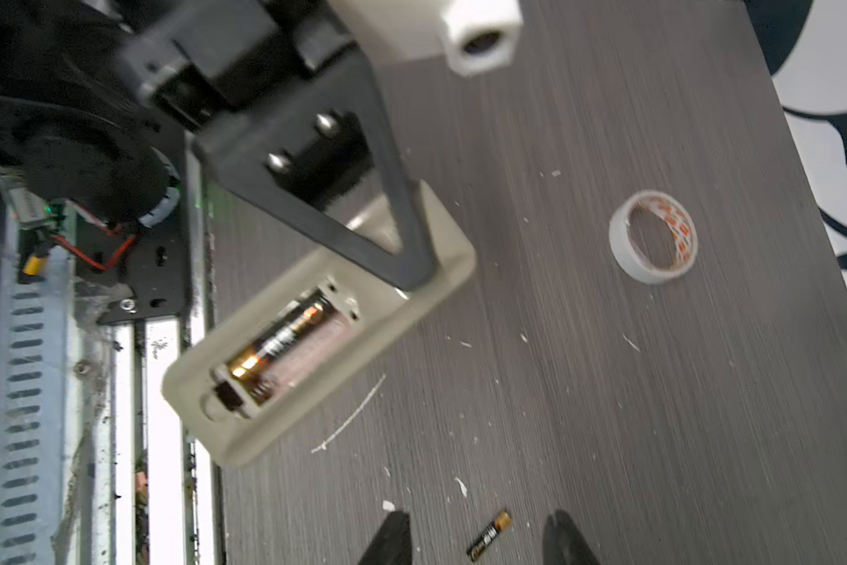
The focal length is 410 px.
Increasing the gripper's distance from the tape roll requires a lateral move to the left.
To place the battery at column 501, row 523 at the tape roll, the robot would have to move it horizontally to the right in the image.
the on-screen vertical direction for getting the tape roll to the battery is down
